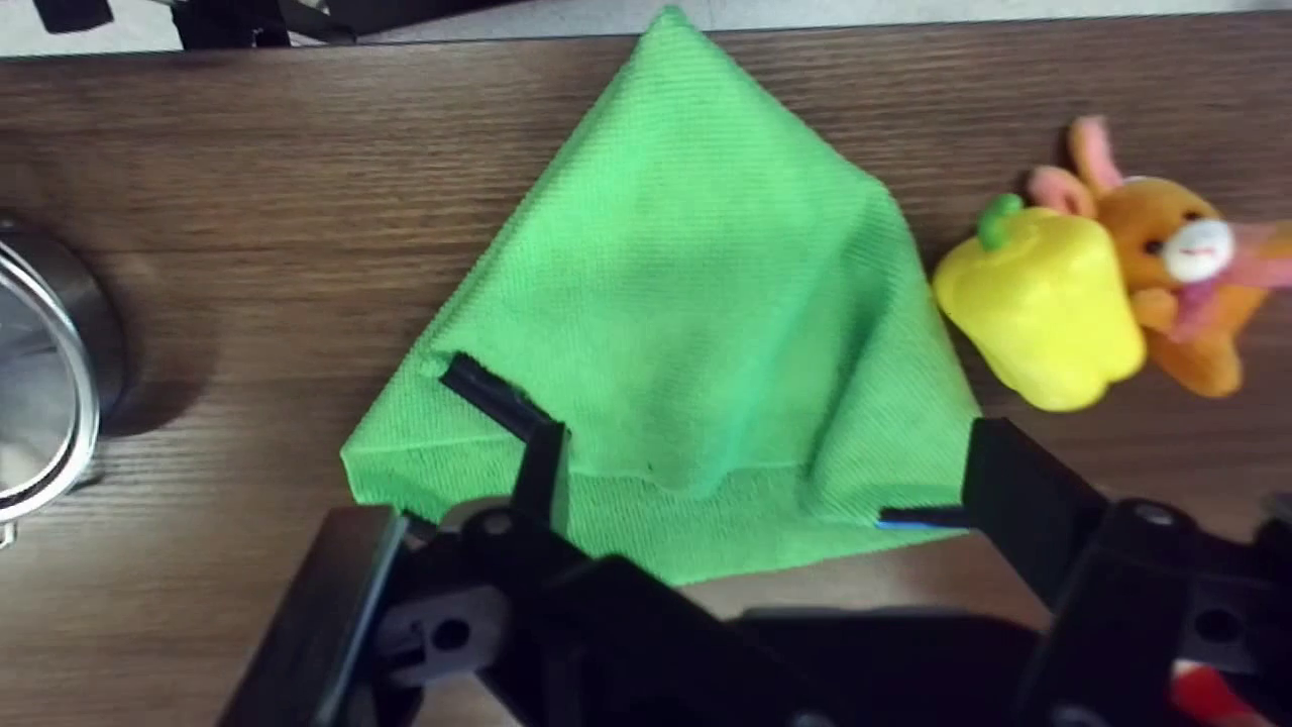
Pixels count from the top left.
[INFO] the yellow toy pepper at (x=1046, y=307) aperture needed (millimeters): 66
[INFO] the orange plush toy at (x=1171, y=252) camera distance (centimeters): 21.9
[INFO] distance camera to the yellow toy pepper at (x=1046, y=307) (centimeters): 22.1
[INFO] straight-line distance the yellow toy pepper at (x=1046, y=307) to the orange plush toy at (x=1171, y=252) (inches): 1.6
